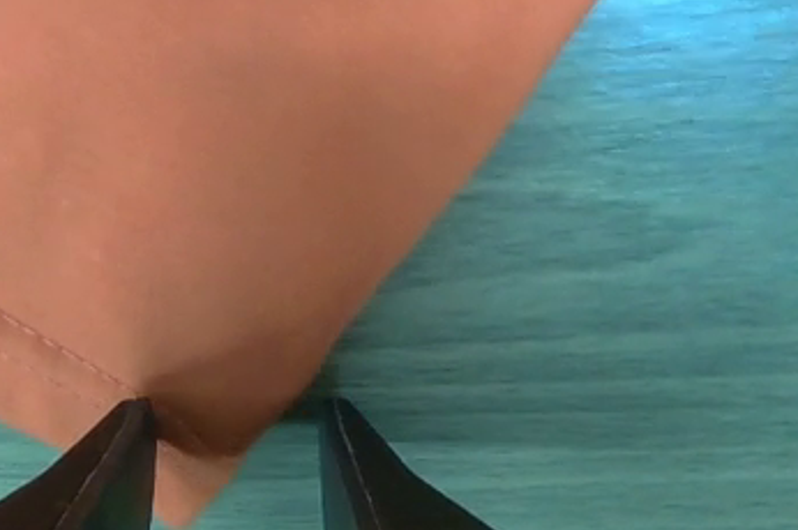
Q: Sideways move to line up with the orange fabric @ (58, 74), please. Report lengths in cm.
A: left 2.3
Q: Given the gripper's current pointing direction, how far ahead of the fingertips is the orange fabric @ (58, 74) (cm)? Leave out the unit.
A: 2.4
